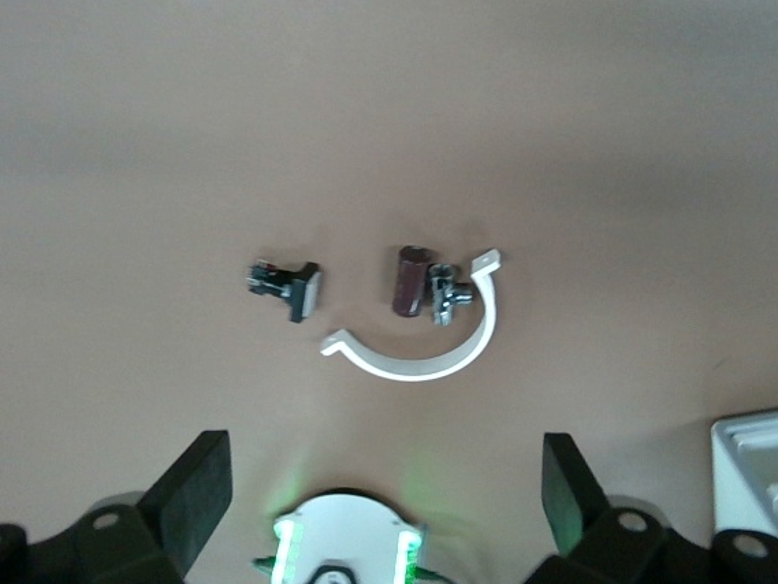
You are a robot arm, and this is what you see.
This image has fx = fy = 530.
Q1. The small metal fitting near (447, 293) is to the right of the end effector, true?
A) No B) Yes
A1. B) Yes

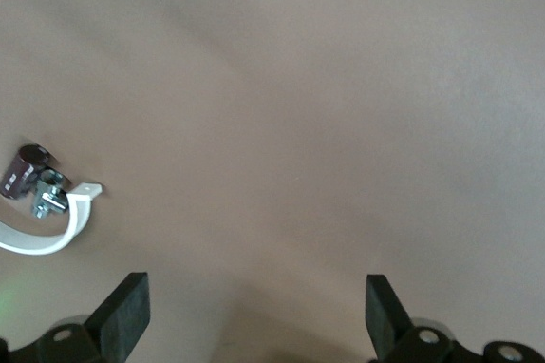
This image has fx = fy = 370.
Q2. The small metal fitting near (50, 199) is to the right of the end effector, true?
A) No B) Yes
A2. A) No

